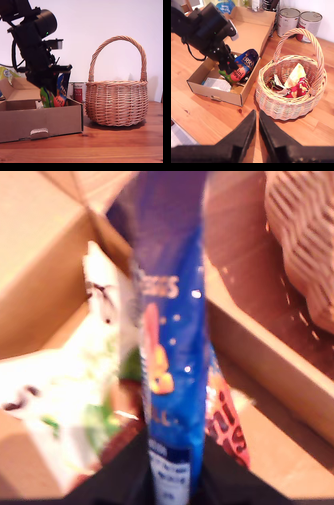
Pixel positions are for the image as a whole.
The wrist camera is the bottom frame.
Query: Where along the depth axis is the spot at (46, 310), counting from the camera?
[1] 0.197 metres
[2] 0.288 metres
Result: 1
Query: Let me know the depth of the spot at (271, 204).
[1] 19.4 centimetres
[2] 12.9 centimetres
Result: 1
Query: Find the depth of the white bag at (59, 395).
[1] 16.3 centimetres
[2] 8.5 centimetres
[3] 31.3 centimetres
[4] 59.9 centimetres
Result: 1
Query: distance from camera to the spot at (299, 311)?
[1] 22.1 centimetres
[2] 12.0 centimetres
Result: 1
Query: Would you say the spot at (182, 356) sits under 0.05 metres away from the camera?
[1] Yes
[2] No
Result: 2
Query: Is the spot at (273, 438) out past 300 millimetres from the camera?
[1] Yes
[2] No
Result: 2
